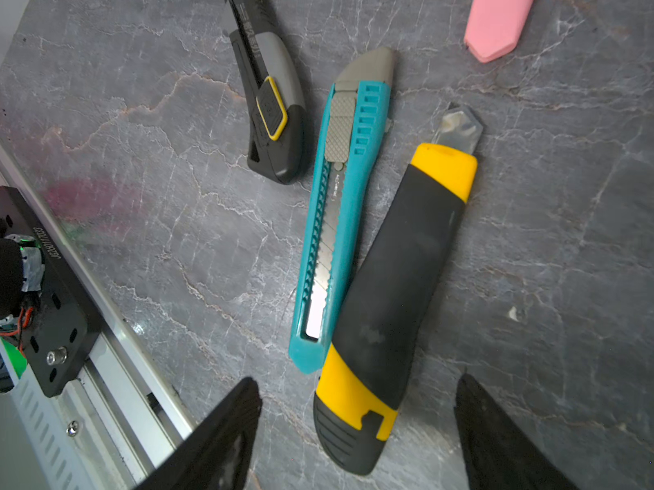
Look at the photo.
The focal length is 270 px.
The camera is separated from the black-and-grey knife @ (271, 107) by 0.15 metres.
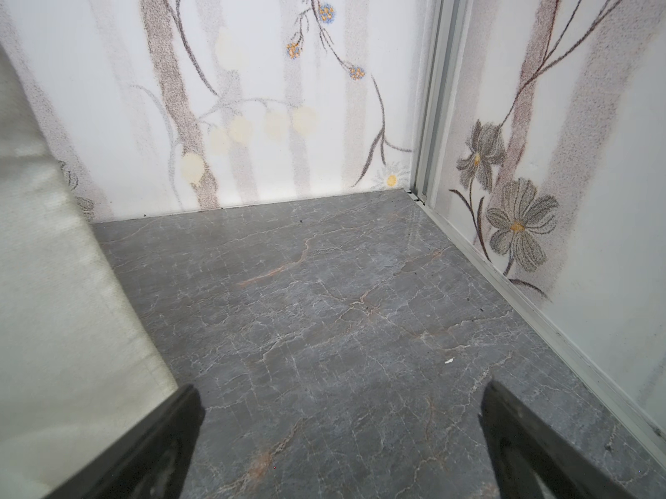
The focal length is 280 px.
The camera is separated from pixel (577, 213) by 0.28 metres.
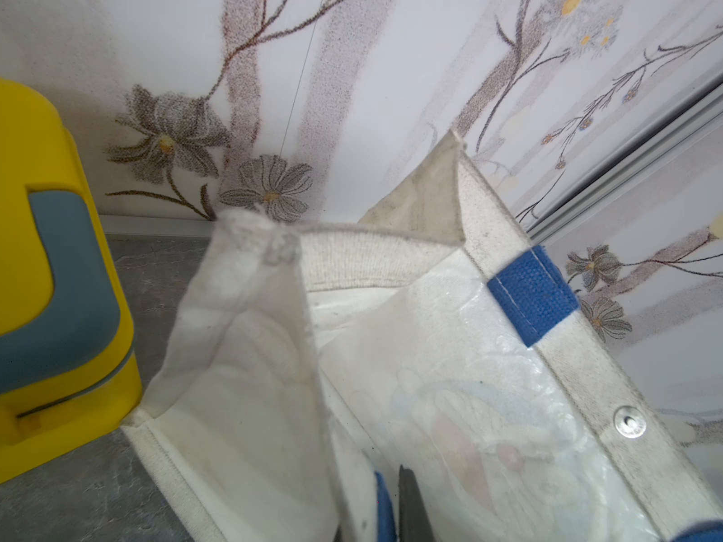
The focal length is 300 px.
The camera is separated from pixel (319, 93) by 0.30 metres.
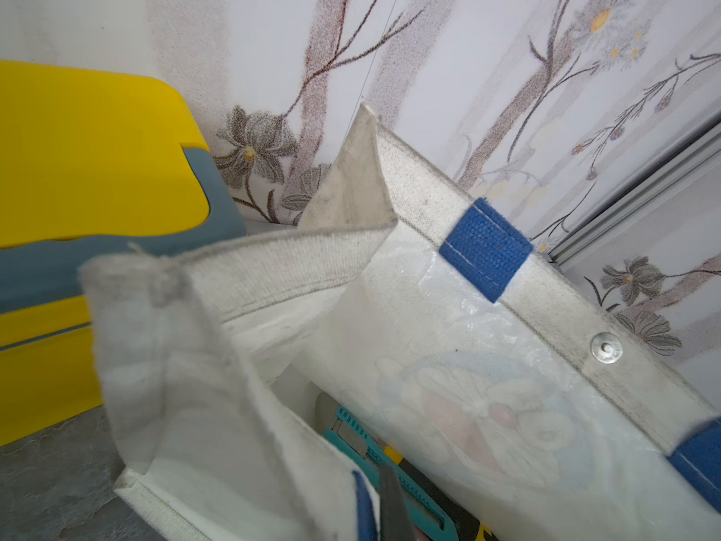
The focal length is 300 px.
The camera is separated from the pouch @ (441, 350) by 0.18 metres.
